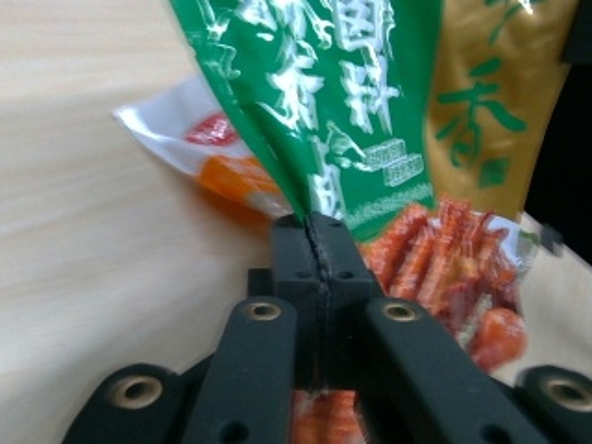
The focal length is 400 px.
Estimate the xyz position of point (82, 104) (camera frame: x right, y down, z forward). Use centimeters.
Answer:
(-11.7, -6.5, 21.3)

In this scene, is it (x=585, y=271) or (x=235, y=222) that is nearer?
(x=235, y=222)

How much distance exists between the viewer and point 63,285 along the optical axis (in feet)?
0.48

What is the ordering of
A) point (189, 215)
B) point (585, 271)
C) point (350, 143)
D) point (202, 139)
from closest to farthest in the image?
point (350, 143)
point (189, 215)
point (202, 139)
point (585, 271)

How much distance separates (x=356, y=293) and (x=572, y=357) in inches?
10.73

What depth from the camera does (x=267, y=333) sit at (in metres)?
0.07

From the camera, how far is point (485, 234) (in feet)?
0.48

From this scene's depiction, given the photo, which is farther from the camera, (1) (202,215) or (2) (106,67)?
(2) (106,67)

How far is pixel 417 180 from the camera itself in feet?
0.48

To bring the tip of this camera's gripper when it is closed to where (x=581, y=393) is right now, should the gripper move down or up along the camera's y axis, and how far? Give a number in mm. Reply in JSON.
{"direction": "down", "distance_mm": 17}

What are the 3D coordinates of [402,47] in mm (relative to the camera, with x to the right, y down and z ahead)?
(34, -56, 131)

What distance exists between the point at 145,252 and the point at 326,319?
11.6 cm

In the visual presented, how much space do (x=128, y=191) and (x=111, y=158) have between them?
0.02 m

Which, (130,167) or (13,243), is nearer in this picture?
(13,243)

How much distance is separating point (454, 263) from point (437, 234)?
1.1 cm

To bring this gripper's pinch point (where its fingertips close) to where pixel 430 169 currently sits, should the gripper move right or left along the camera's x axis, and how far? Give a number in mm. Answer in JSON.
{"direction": "right", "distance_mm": 47}

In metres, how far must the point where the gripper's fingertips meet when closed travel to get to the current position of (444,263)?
0.05

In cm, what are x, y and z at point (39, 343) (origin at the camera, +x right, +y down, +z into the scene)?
(-8.7, 4.1, 13.1)

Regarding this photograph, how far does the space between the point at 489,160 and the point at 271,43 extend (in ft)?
0.34

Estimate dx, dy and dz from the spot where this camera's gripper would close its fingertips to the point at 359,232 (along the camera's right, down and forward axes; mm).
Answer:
(19, -4, 21)

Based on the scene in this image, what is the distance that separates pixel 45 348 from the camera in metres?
0.13

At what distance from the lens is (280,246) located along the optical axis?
96mm

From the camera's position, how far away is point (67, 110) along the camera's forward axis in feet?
0.67

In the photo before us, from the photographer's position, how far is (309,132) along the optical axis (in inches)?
4.52

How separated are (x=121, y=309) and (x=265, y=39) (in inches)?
4.42

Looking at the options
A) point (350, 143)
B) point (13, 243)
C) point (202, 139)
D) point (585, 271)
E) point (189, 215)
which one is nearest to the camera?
point (350, 143)

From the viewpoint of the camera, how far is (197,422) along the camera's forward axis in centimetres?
4.7
